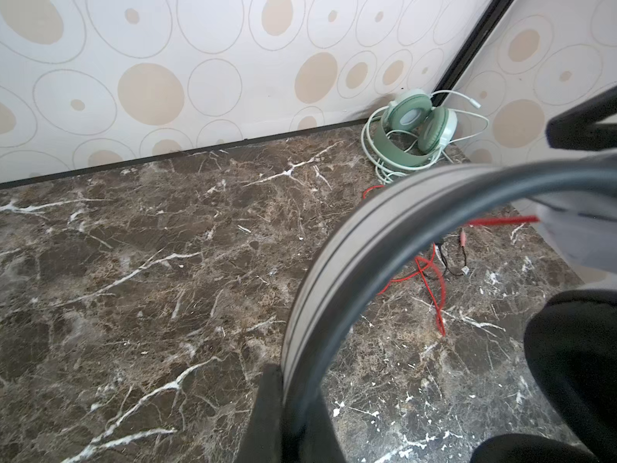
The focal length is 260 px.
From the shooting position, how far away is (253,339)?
1.216ft

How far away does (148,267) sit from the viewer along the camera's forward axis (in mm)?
381

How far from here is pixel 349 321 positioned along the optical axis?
0.06 meters

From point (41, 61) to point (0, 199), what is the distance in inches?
8.46

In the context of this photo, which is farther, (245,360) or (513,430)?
(513,430)

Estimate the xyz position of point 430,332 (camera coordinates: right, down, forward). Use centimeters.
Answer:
(19.9, 15.6, 44.8)

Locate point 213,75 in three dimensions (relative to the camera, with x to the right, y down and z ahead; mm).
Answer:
(-174, -264, 455)

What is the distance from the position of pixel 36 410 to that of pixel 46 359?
0.05 m

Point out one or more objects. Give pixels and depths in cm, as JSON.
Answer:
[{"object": "grey headband", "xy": [321, 272], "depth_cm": 7.8}]

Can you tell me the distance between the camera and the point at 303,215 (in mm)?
502

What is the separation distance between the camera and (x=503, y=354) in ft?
1.52

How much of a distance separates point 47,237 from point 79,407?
0.784ft

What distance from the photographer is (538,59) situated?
0.61 metres

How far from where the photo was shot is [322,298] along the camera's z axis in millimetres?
69

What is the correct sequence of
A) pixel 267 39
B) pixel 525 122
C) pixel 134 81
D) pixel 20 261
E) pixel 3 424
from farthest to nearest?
1. pixel 525 122
2. pixel 267 39
3. pixel 134 81
4. pixel 20 261
5. pixel 3 424

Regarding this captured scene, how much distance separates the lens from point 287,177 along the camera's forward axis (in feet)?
1.77

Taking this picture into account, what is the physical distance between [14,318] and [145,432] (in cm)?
22.5

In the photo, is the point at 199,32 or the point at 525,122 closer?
the point at 199,32
